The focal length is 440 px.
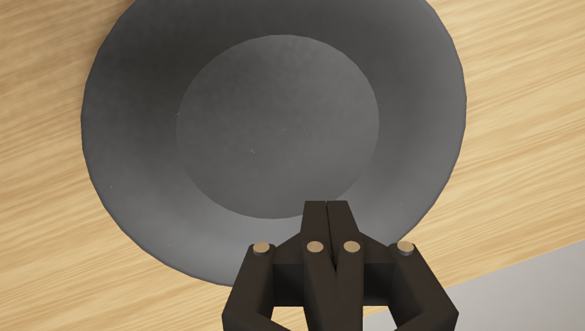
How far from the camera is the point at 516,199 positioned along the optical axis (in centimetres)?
30.6

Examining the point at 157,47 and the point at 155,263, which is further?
the point at 155,263

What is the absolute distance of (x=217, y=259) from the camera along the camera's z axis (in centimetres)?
27.4

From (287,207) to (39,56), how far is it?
0.157m

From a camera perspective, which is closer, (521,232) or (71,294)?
(71,294)

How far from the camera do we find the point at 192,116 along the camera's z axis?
23.7 centimetres

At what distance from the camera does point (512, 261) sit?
0.338 meters

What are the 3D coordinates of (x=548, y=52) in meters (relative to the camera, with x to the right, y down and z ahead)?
(0.147, -0.065, 0.252)

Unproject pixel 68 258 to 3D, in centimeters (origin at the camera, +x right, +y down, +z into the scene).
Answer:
(-14.1, 5.9, 27.7)

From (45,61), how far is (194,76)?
7.2 cm

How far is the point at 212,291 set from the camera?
30.9cm

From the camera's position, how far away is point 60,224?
26.4 centimetres

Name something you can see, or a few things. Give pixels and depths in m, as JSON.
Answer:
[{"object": "plate", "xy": [269, 122], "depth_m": 0.245}]

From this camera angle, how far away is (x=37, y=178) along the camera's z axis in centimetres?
24.7

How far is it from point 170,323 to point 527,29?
299 millimetres

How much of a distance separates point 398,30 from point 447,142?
2.83 inches

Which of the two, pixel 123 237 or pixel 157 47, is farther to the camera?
pixel 123 237

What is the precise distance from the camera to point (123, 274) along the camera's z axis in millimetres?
290
